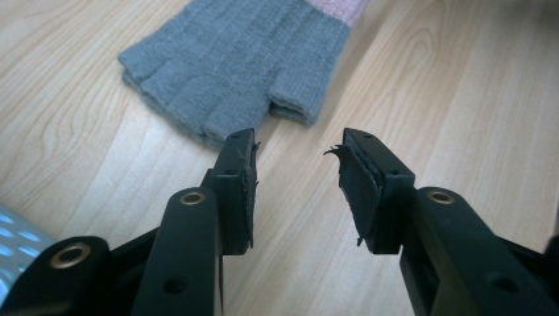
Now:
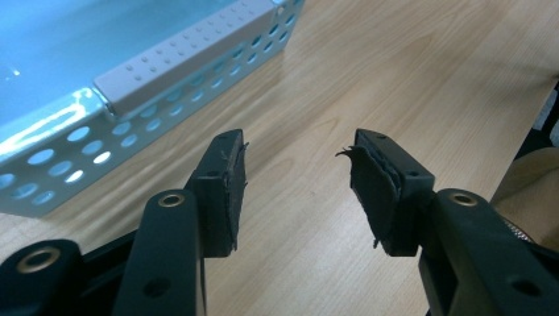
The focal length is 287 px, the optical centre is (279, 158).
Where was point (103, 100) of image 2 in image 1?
out of view
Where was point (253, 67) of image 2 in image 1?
out of view
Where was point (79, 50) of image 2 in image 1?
out of view
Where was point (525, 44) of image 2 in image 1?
[505, 102]
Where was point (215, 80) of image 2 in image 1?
out of view
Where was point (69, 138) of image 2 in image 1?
out of view
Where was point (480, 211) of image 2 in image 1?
on the gripper
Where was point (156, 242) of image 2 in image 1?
on the gripper
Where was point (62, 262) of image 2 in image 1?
on the gripper
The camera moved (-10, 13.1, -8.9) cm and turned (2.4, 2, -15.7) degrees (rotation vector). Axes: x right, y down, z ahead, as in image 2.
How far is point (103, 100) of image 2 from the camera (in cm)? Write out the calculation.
In image 1: out of view, so can't triangulate
Depth by eye ~ 9.3 cm
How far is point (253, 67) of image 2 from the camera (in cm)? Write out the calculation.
In image 1: out of view, so can't triangulate
Depth by eye ~ 20.0 cm
